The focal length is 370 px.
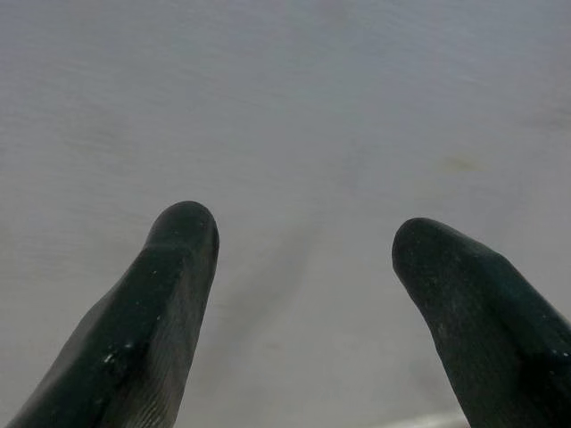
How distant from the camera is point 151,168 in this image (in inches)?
8.89

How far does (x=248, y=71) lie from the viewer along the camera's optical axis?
0.196 meters

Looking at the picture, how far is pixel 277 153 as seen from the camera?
235 mm

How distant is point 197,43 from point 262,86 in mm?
41

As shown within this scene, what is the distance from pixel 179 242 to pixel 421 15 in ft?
0.611

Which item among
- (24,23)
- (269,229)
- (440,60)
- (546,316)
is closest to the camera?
(546,316)

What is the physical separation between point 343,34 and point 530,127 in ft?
0.515

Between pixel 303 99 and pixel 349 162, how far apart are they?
5.9 cm

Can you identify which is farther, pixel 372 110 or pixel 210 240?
pixel 372 110

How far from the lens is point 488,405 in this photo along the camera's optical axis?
6.4 centimetres

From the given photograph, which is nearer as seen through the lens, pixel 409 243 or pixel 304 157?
pixel 409 243

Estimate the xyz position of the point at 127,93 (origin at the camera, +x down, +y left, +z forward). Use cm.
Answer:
(-6.6, 8.7, 19.3)

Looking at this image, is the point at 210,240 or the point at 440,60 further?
the point at 440,60

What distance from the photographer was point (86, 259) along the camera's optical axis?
0.265 m

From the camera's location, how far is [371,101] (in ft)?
0.724

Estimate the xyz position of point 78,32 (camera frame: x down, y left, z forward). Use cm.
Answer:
(-8.7, 10.0, 17.0)

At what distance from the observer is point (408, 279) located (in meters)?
0.098

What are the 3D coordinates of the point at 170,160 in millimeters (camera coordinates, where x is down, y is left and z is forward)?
(-34, 73, 225)

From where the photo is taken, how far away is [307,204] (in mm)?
268

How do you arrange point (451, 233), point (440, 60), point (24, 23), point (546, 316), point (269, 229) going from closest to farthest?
point (546, 316), point (451, 233), point (24, 23), point (440, 60), point (269, 229)

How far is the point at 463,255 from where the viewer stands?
0.251 ft

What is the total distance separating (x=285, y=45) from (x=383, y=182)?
12.3 centimetres

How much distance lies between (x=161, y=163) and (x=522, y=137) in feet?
0.816
